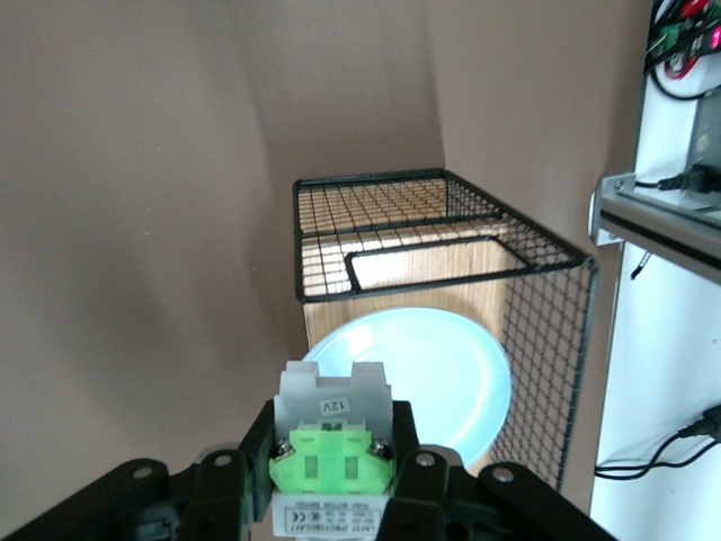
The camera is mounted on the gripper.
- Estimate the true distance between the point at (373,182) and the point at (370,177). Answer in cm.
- 0.6 cm
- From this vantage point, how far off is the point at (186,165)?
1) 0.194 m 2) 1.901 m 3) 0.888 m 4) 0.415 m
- 4) 0.415 m
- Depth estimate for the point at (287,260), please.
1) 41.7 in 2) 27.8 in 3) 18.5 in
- 3) 18.5 in
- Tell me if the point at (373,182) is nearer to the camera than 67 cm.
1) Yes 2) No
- 1) Yes
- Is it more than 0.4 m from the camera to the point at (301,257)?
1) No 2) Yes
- 1) No
